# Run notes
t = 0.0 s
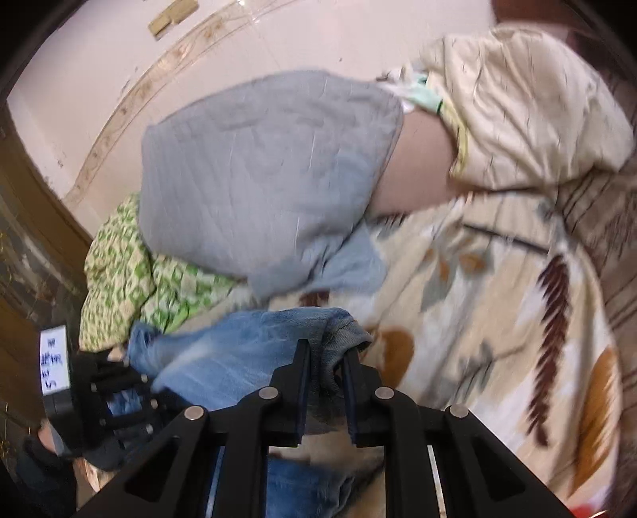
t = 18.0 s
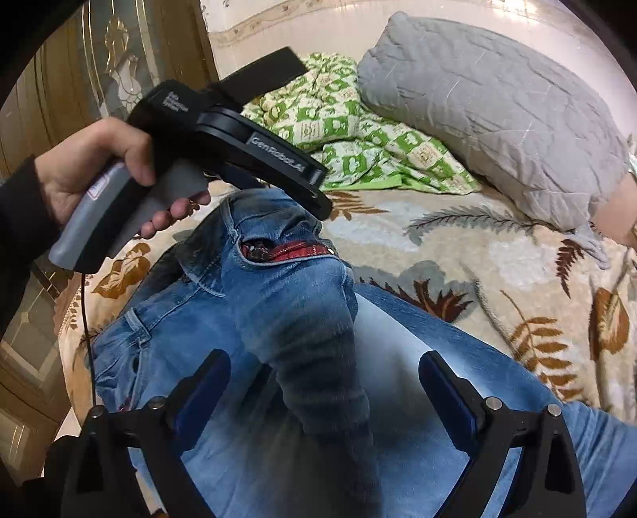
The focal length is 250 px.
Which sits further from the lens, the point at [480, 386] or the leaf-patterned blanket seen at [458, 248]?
The leaf-patterned blanket seen at [458, 248].

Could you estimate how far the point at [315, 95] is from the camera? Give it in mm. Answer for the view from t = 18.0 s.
389mm.

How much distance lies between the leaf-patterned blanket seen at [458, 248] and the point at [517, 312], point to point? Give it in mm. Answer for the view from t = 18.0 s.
105mm.

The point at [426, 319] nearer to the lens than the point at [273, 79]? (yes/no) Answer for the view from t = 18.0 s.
No.

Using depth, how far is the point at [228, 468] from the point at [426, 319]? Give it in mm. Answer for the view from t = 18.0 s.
183mm.

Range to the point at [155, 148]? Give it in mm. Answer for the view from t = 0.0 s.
413mm.

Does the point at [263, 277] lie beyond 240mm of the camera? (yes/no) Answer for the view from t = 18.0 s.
No.

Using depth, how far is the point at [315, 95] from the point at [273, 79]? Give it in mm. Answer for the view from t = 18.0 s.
368mm.

